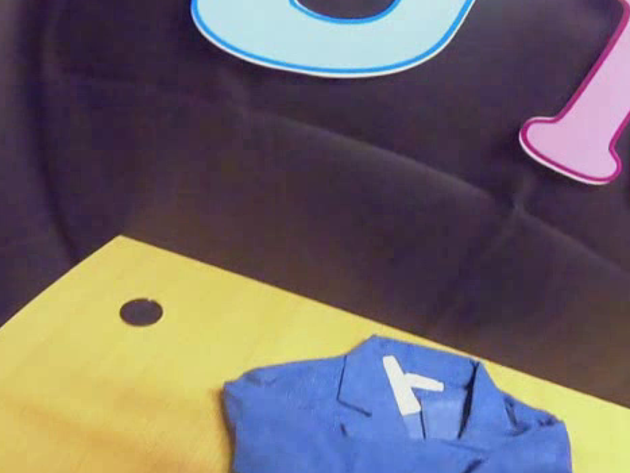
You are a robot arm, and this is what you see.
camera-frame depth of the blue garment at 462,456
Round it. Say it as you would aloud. thirty-seven centimetres
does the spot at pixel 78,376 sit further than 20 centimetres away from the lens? yes
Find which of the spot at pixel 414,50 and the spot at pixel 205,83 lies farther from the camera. the spot at pixel 205,83
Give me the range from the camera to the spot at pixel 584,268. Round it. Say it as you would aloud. forty-two centimetres
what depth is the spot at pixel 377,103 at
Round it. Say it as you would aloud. forty-one centimetres
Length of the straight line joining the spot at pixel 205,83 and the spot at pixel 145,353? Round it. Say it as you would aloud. thirty-five centimetres
